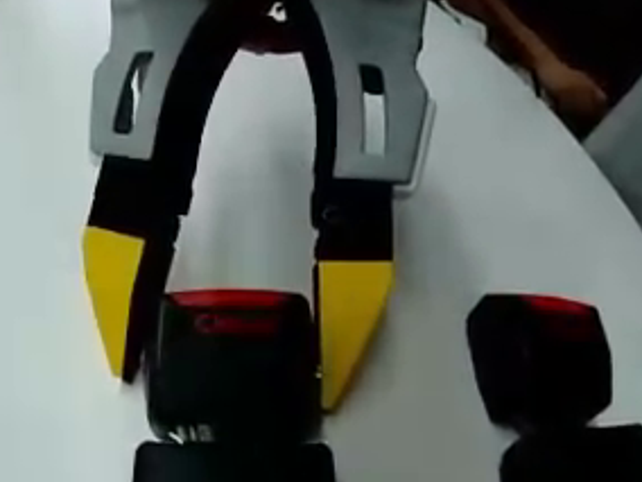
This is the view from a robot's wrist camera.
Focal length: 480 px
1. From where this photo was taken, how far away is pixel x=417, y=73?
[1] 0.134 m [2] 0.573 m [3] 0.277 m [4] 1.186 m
1
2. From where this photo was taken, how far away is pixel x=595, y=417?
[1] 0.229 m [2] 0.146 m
2
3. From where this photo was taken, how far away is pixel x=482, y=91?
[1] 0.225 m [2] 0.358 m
2
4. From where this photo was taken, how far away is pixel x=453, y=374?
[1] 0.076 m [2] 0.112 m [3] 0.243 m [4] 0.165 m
4
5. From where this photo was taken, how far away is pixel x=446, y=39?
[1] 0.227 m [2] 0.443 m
2
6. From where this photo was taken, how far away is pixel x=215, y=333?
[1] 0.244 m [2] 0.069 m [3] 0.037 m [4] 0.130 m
4
